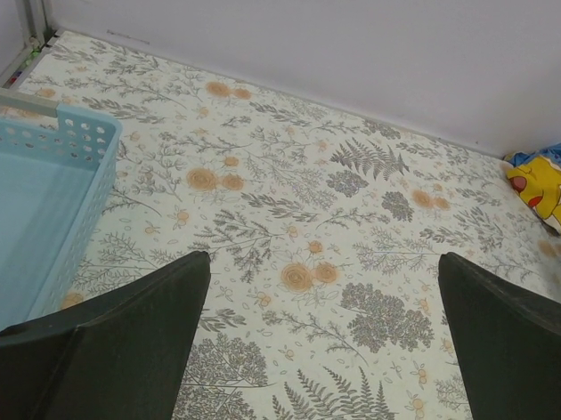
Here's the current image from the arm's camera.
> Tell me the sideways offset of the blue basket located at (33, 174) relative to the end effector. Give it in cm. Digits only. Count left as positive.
32.7
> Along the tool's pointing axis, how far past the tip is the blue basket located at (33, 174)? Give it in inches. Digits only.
8.6
